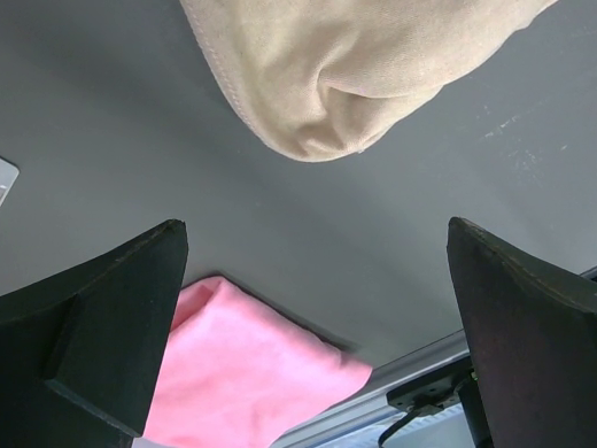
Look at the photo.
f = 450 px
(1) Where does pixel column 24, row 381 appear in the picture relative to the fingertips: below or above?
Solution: below
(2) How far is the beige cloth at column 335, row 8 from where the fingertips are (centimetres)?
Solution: 8.4 centimetres
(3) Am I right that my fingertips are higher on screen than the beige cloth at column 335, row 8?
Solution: no
